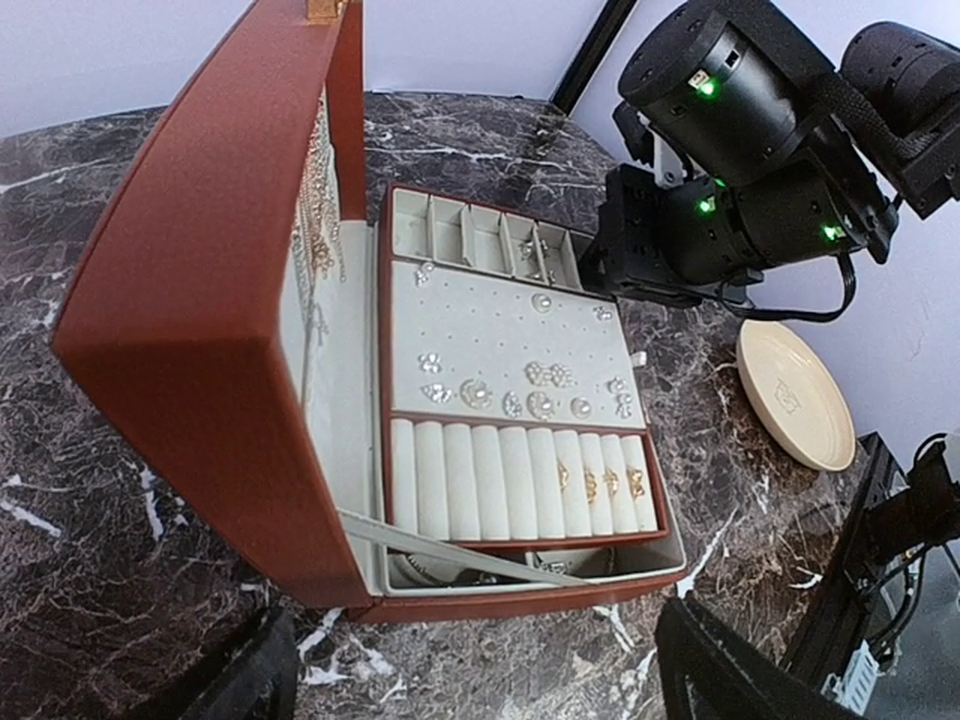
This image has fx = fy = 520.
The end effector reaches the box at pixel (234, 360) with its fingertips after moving 0.027 meters left, 0.066 meters up and 0.016 meters back.
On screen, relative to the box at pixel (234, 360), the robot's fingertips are lower.
